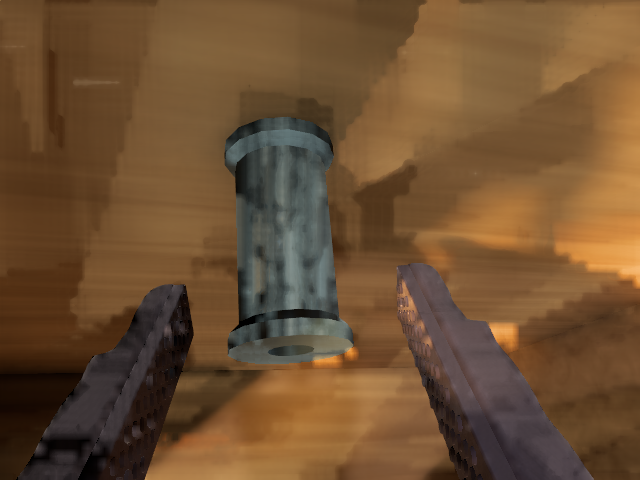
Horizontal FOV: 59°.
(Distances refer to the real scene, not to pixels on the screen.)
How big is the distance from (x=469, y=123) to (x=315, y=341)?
0.078m

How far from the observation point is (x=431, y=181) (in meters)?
0.194

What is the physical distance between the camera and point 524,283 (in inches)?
12.17

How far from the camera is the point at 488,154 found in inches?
7.10

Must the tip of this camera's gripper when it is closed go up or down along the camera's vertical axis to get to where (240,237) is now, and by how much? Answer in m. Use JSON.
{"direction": "up", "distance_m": 0.018}

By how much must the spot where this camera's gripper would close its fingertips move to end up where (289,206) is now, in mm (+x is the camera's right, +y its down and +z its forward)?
(0, -26, -21)

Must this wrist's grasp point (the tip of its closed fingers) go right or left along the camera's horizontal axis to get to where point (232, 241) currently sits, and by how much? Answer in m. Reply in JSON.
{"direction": "left", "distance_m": 0.027}

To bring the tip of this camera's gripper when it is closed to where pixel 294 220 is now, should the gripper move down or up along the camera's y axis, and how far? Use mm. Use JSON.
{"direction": "up", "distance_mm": 23}

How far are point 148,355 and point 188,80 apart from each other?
0.065m

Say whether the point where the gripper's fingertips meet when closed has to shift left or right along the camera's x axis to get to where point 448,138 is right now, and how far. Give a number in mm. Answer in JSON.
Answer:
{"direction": "right", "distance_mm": 46}

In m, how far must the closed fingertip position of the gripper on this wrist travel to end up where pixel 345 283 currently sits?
0.120

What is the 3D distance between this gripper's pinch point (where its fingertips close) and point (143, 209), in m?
0.066

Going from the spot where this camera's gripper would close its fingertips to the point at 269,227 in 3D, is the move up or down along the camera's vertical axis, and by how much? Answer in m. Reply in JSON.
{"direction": "up", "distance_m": 0.021}

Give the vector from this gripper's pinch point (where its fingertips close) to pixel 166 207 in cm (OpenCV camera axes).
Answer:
(-4.5, -2.9, 2.8)

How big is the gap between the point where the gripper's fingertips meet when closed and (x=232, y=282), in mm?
108

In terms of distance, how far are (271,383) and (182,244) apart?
269 millimetres

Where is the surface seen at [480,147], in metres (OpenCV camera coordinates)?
(0.050, -0.029, 0.176)

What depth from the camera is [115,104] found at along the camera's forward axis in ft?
0.469

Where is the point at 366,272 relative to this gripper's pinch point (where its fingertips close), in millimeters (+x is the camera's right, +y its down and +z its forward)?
(30, -2, 105)

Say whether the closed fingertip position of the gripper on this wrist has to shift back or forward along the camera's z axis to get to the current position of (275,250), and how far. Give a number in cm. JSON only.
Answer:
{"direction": "back", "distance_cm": 2.6}
